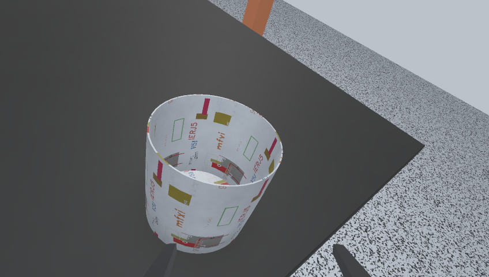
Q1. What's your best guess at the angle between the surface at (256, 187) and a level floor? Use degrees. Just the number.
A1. 88

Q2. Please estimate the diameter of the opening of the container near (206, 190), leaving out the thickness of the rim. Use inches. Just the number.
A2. 5.3

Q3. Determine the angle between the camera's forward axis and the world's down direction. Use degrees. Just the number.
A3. 52

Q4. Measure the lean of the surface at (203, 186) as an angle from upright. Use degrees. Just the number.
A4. 1

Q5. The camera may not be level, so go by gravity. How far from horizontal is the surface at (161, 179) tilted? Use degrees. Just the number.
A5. 88

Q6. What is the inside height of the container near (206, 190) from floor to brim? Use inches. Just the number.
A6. 4.9

